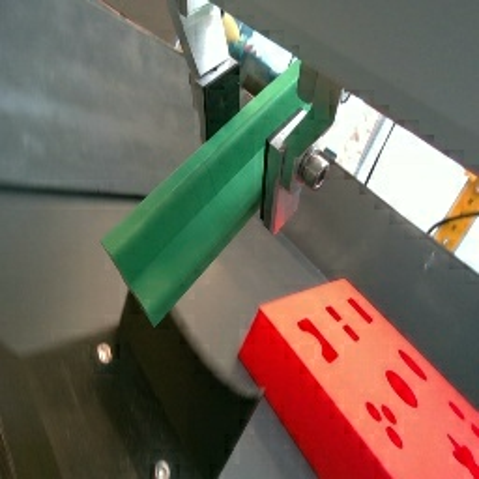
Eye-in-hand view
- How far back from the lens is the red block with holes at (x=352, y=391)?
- 25.3 cm.
